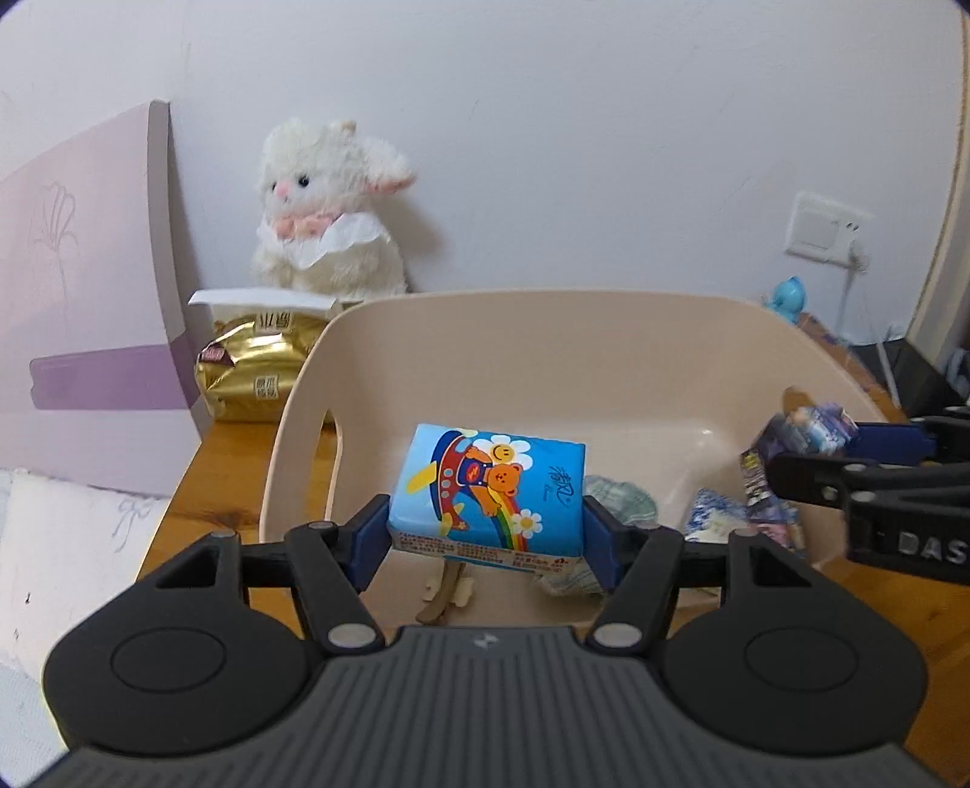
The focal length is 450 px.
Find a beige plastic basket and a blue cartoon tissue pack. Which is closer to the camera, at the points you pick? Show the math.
Beige plastic basket: pixel (665, 387), depth ≈ 32.1 cm
Blue cartoon tissue pack: pixel (496, 499), depth ≈ 14.1 cm
Depths: 14.1 < 32.1
Closer to the camera: blue cartoon tissue pack
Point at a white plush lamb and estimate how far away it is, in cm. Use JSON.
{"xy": [321, 239], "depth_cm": 36.3}
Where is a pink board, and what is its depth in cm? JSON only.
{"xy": [99, 392], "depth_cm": 46.3}
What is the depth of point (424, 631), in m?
0.06
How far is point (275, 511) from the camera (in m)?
0.14
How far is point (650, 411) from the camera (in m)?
0.33
